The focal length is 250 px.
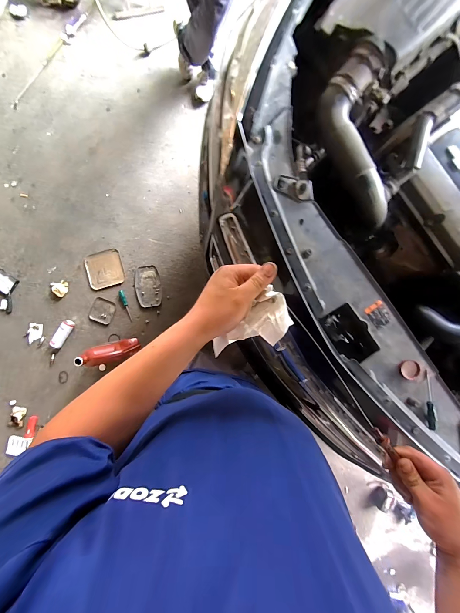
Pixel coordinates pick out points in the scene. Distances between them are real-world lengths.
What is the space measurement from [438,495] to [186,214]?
1.53 metres

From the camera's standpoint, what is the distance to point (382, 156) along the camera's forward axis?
67.4 centimetres

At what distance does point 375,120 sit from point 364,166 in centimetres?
28.5

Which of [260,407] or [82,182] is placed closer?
[260,407]

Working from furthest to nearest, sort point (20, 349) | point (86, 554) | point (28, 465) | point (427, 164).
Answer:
1. point (20, 349)
2. point (427, 164)
3. point (28, 465)
4. point (86, 554)

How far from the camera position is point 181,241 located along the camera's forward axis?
1.53 meters

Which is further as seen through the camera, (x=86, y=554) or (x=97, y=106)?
(x=97, y=106)

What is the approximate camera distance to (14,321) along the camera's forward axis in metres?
1.46

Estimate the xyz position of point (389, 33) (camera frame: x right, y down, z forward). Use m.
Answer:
(0.353, -0.605, 0.564)

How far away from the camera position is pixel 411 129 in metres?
0.63

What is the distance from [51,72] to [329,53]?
71.84 inches

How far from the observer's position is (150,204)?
5.089 feet

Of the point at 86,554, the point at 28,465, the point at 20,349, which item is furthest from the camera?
the point at 20,349

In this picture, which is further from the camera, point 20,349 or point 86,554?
point 20,349

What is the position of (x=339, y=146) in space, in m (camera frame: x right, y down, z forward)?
(0.265, -0.387, 0.613)

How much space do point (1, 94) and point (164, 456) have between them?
238.1cm

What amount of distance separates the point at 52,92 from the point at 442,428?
2.46m

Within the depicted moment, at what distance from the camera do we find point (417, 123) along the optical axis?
2.039 ft

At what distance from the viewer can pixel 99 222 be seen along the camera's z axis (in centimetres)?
154.5

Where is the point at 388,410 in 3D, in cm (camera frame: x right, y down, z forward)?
(35.4, 23.3, 56.7)

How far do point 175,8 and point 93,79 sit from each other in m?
0.75

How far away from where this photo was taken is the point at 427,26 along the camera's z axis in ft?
1.85

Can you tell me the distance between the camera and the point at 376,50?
0.57 meters
